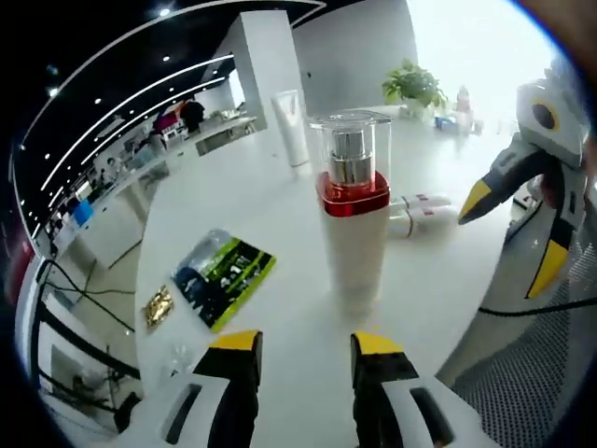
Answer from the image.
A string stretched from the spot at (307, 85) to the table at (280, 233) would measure 357.2 cm.
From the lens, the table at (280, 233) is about 28.0 cm away.
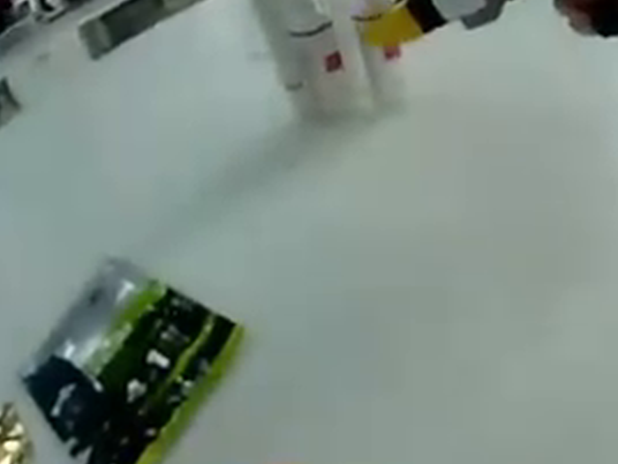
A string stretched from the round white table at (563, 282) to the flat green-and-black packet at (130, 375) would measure 23.6 cm.
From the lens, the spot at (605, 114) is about 29.6 cm away.
